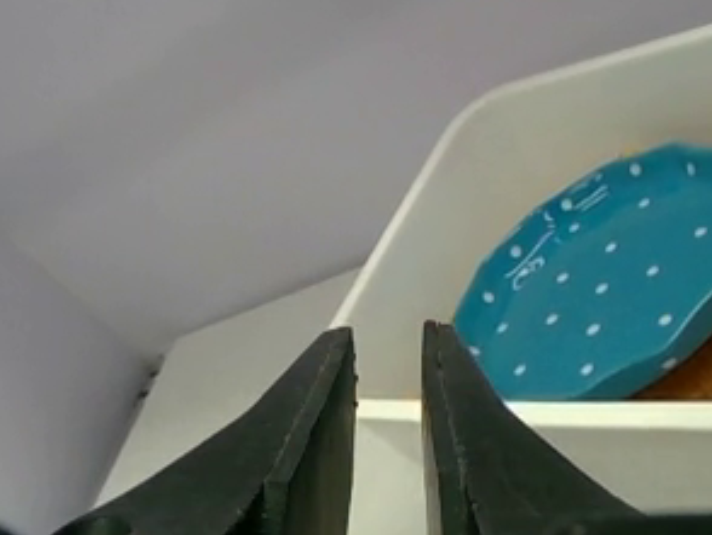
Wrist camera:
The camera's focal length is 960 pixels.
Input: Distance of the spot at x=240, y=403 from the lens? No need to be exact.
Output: roughly 94 cm
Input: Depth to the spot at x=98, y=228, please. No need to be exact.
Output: roughly 106 cm
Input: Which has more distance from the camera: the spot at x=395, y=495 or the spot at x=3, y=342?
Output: the spot at x=3, y=342
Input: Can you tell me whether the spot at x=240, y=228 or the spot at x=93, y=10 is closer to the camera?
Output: the spot at x=93, y=10
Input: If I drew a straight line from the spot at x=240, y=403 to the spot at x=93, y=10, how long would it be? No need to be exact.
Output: roughly 39 cm
